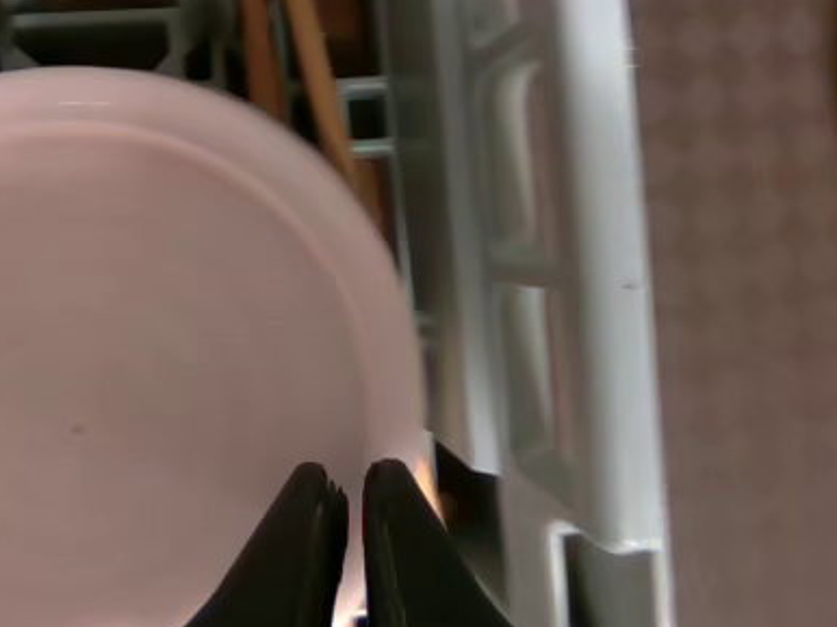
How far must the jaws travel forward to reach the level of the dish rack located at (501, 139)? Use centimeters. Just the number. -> 5.2
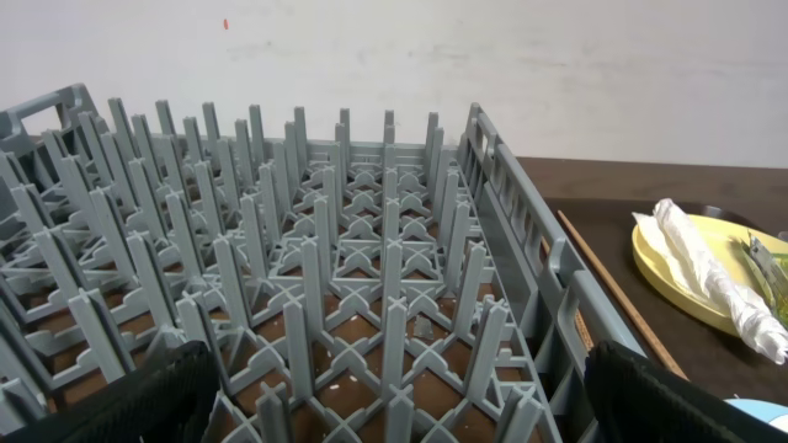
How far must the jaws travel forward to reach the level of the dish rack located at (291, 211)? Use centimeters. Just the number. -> 30.7
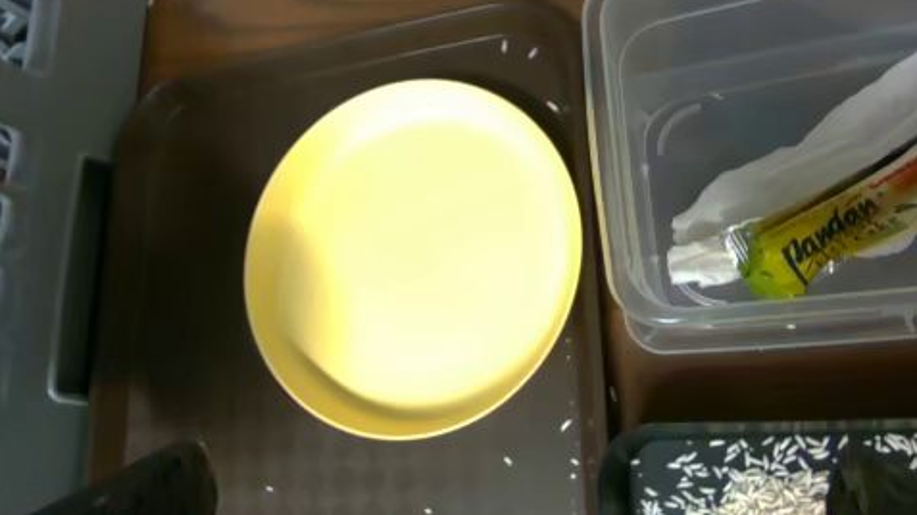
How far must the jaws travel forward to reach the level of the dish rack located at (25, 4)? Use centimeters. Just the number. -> 32.1
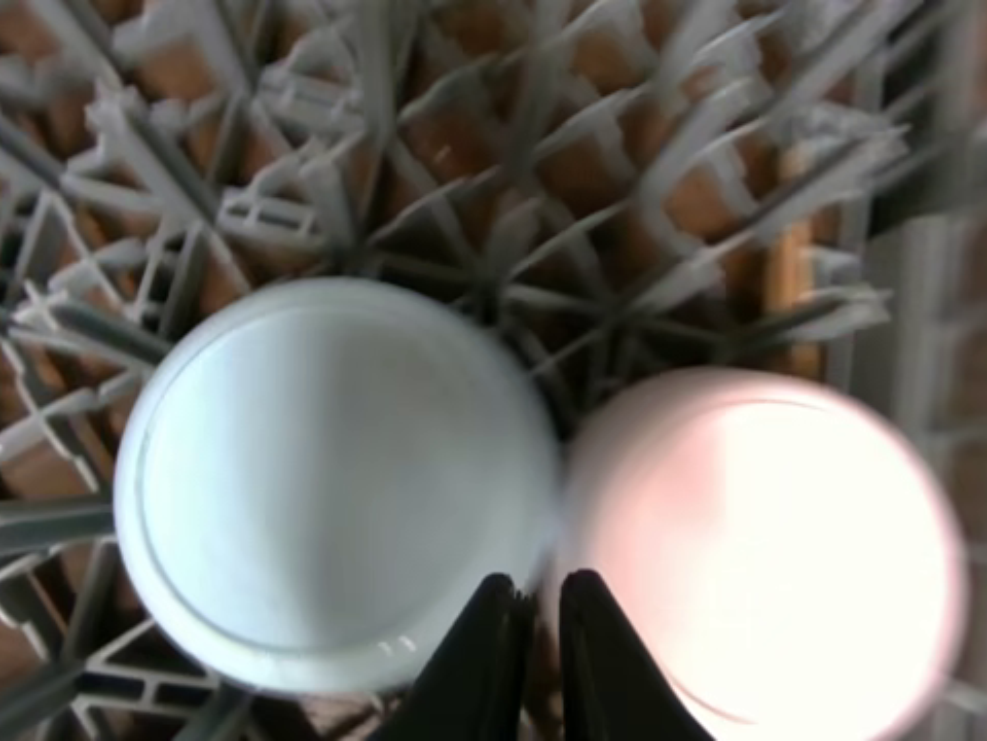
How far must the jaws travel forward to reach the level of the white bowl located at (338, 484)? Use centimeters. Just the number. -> 5.4
